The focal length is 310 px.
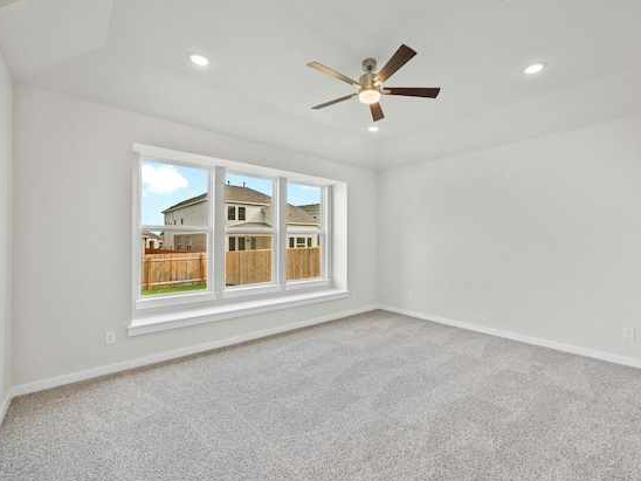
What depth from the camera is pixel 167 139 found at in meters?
3.34

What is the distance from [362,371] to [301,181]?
9.88 ft

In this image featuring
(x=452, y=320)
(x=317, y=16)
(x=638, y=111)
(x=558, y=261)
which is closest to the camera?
(x=317, y=16)

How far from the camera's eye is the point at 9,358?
2565 mm

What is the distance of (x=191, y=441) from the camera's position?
198 cm

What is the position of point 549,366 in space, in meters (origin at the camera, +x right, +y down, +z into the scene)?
(2.23, 1.23, 2.86)

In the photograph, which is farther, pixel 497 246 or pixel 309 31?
pixel 497 246

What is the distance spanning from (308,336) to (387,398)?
1728 millimetres

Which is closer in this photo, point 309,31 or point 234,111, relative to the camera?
point 309,31

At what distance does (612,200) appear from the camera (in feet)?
9.72

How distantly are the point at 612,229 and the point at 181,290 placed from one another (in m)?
4.78

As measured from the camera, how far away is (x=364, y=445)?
1.86 metres

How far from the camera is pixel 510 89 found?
9.71ft

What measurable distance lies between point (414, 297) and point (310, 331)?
178 cm

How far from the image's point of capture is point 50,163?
2751 millimetres

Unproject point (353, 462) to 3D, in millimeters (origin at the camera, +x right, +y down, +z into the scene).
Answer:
(193, 1235, 1717)

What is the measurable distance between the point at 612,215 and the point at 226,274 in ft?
14.6

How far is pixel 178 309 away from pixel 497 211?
4099 mm

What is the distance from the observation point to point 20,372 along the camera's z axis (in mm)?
2636

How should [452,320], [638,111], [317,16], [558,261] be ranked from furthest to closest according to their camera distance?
[452,320] → [558,261] → [638,111] → [317,16]

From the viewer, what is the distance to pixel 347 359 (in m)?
3.21

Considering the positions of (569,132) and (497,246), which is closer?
(569,132)

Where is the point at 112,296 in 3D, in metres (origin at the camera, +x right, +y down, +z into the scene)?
(-1.91, 0.52, 3.04)
